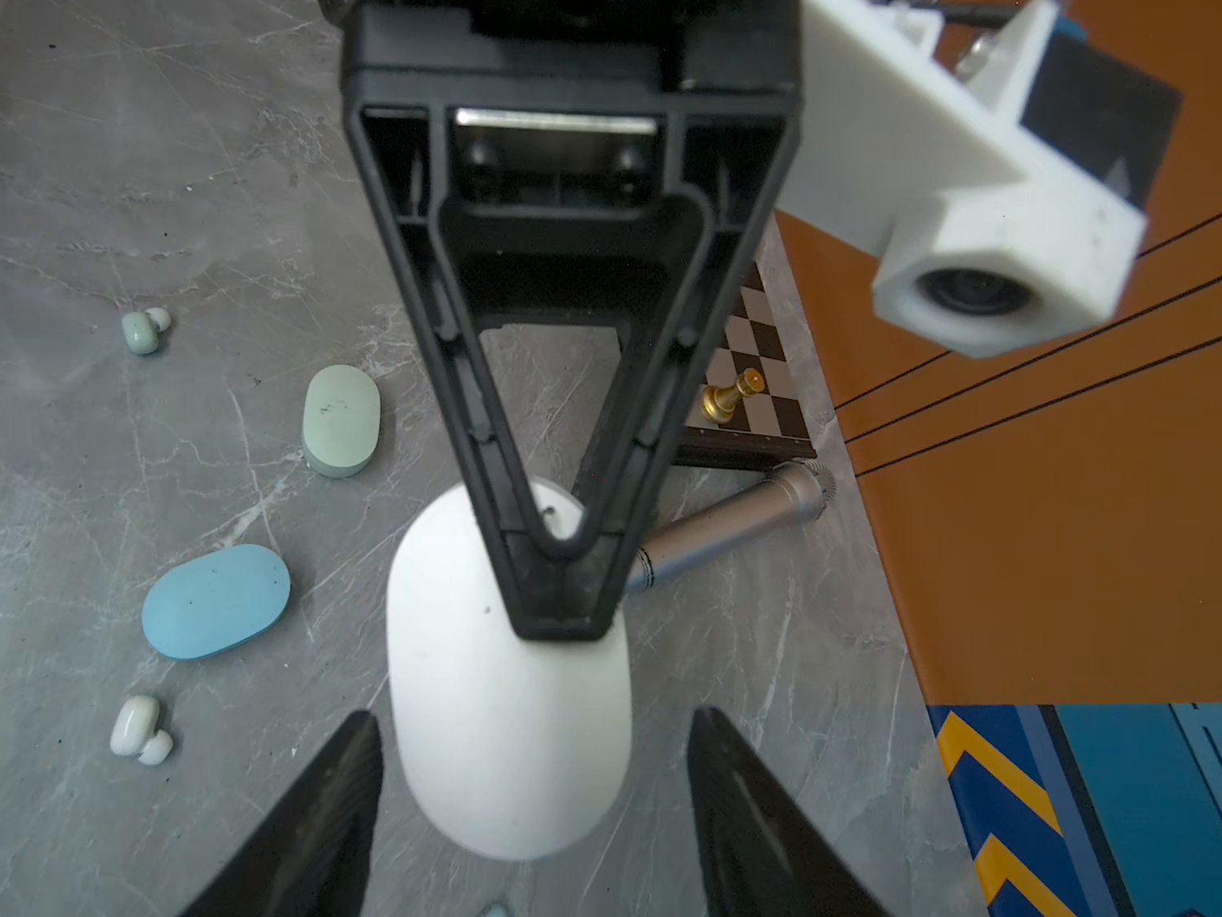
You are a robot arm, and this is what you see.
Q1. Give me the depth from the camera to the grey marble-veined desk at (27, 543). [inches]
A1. 10 inches

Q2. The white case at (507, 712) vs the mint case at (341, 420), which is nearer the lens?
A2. the white case

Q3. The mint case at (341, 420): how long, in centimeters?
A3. 6 centimeters

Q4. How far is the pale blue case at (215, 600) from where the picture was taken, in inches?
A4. 10 inches

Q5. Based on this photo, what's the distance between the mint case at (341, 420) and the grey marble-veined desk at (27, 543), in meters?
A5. 0.14 meters

